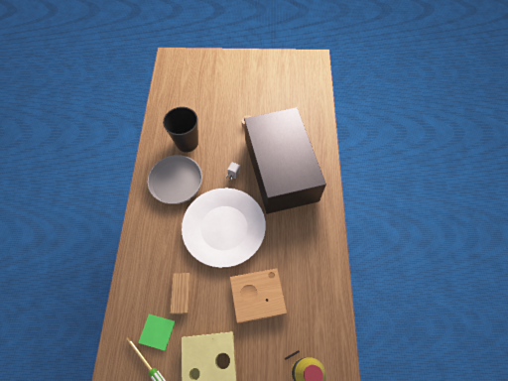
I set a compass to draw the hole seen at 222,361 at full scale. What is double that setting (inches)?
1.1
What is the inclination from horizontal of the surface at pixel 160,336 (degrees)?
0
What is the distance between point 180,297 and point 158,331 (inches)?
3.0
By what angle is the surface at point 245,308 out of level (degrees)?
0
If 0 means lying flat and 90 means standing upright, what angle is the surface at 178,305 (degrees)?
0
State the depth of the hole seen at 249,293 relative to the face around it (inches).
0.2
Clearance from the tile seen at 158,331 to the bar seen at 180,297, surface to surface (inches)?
0.5
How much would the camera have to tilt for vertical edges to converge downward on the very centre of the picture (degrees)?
26
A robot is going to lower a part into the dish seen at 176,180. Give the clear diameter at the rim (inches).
4.9
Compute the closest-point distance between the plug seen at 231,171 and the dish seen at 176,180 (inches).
2.2
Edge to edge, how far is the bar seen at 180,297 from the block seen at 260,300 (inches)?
3.3
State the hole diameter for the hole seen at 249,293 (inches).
1.3
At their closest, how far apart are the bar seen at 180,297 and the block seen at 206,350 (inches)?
1.8
